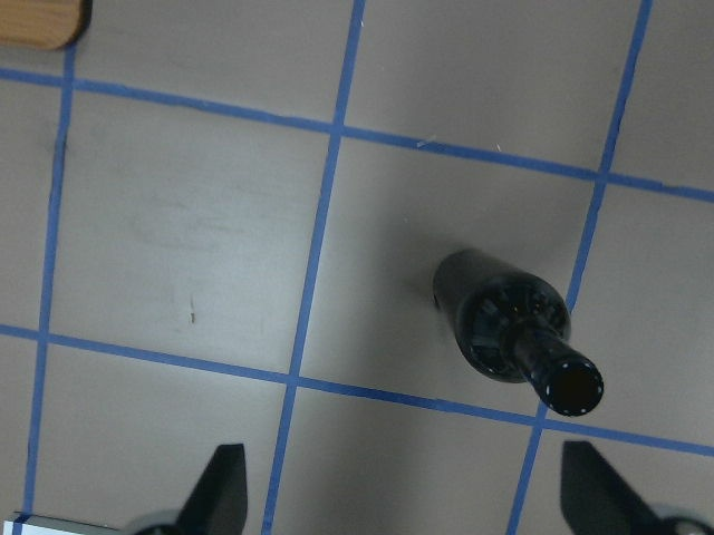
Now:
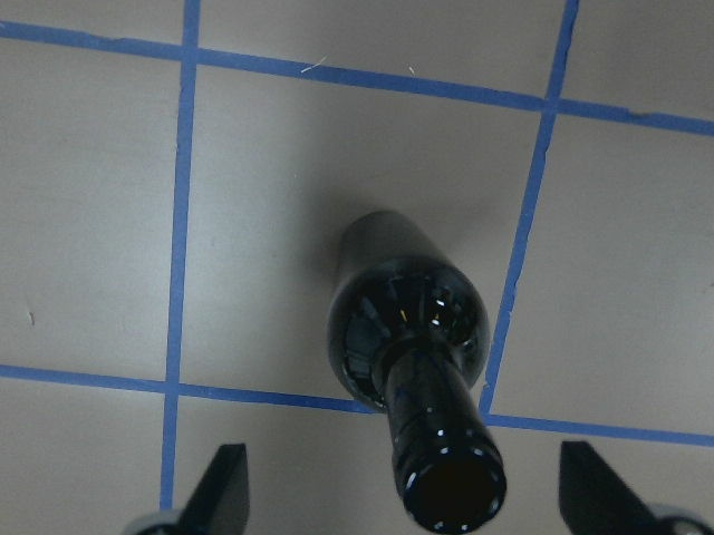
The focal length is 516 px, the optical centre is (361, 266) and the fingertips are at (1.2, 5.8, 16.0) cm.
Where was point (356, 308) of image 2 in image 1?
[479, 307]
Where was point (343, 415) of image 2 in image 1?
[423, 411]
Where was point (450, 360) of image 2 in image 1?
[552, 334]
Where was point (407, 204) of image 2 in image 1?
[490, 245]
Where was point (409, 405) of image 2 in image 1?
[537, 349]
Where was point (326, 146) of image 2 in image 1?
[430, 200]
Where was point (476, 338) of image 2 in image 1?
[562, 333]
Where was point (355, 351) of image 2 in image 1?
[480, 335]
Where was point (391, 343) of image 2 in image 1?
[509, 327]
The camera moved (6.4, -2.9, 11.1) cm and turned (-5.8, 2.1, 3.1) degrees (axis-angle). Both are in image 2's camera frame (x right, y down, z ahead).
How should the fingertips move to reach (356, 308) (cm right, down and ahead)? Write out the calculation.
Same point in image 1: (479, 307)
Lens distortion: small
Without the rotation = (479, 307) rotated by (5.8, -2.1, -3.1) degrees = (460, 249)
Disparity in x = 460 - 356 = 104 px
Pixels from centre = 460 - 361 = 99 px
Depth = (focal length · move right - pixels from centre · move ahead) / disparity = (516 · 6.4 - 99 · 11.1) / 104 = (3302.4 - 1098.9) / 104 = 2203.5 / 104 = 21.2 cm
Right of the camera = (x - centre x) · depth / focal length = (356 - 361) · 21.2 / 516 = -0.2 cm
Down from the camera = (y - centre y) · depth / focal length = (308 - 266) · 21.2 / 516 = 1.7 cm
From the fingertips = (right, down, depth) - fingertips = (-0.2, 1.7, 21.2) - (1.2, 5.8, 16.0) = (-1.4, -4.1, 5.2) cm
Would closing now pinch that exact spot? no
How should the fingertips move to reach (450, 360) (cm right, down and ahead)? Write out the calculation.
Same point in image 1: (552, 334)
Lens distortion: small
Without the rotation = (552, 334) rotated by (5.8, -2.1, -3.1) degrees = (531, 271)
Disparity in y = 271 - 360 = -89 px
Pixels from centre = 271 - 266 = 5 px
Depth = (focal length · move down - pixels from centre · move ahead) / disparity = (516 · (-2.9) - 5 · 11.1) / (-89) = (-1496.4 - 55.5) / (-89) = -1551.9 / (-89) = 17.4 cm
Right of the camera = (x - centre x) · depth / focal length = (450 - 361) · 17.4 / 516 = 3.0 cm
Down from the camera = (y - centre y) · depth / focal length = (360 - 266) · 17.4 / 516 = 3.2 cm
From the fingertips = (right, down, depth) - fingertips = (3.0, 3.2, 17.4) - (1.2, 5.8, 16.0) = (1.8, -2.6, 1.4) cm
Would closing now pinch that exact spot? no
